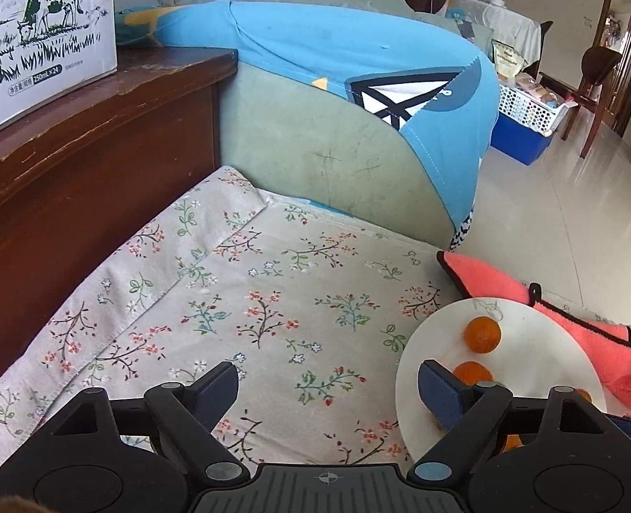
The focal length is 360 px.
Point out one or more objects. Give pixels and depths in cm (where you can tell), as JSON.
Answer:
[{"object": "dark wooden cabinet", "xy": [65, 165], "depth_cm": 21.7}, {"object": "blue garment", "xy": [353, 69], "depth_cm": 32.4}, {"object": "plate", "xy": [544, 333], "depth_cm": 28.1}, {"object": "milk carton box", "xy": [17, 27]}]

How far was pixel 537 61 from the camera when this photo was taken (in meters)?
1.81

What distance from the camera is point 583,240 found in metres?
1.07

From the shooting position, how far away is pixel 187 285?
1.054 ft

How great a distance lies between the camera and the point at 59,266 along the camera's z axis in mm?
239

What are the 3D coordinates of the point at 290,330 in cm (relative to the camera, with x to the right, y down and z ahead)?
(-2.1, 6.1, 29.2)

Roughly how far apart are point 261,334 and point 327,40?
0.949 ft

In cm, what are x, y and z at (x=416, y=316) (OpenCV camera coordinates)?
(9.2, 5.5, 31.6)

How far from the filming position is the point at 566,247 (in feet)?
3.31

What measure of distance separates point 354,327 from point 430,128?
208 mm

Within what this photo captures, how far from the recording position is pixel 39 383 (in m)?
0.20

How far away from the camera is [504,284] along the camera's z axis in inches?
12.90

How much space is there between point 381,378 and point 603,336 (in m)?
0.22

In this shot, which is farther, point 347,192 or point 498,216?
point 498,216

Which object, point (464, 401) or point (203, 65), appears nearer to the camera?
point (464, 401)

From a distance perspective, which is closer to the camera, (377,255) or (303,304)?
(303,304)

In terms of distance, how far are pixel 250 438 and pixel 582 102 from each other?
7.776 ft

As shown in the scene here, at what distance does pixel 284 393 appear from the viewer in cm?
24.7
